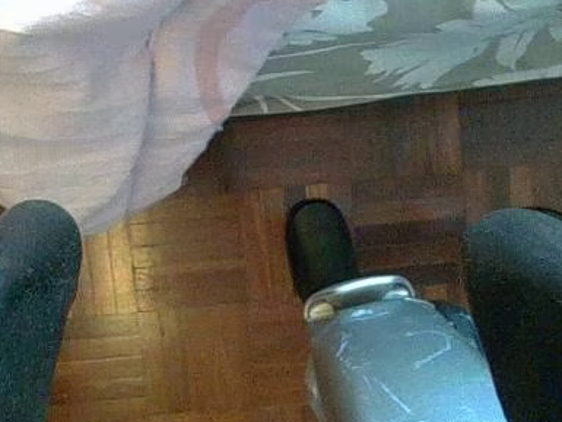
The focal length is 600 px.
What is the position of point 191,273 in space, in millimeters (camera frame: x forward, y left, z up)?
(670, 104, -73)

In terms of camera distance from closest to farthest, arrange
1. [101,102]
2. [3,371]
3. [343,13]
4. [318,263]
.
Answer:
[3,371] → [101,102] → [343,13] → [318,263]

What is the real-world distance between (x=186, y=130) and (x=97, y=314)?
437 mm

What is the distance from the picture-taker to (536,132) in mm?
686

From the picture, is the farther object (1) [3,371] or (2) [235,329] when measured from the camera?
(2) [235,329]

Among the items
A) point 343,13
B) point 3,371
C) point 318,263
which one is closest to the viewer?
point 3,371

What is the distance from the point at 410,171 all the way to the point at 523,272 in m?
0.605

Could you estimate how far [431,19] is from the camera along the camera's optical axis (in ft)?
0.907

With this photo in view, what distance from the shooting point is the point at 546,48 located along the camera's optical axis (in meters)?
0.434

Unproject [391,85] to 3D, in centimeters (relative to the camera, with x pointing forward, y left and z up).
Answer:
(40.6, -7.5, 8.6)

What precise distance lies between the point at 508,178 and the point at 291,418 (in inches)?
14.84

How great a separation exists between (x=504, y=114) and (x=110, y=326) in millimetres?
512

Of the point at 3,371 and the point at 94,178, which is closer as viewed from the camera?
the point at 3,371

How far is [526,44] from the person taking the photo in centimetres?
41.5

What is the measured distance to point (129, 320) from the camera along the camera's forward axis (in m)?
0.670

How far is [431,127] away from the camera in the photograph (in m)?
0.677

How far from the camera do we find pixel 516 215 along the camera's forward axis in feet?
0.324

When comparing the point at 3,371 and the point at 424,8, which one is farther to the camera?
the point at 424,8

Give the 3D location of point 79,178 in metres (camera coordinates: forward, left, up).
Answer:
(0.266, 0.094, 0.015)

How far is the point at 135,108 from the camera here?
9.68 inches

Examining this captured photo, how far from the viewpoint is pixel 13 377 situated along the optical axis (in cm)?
6.9

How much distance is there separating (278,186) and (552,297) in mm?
593

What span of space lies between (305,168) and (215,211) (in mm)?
114
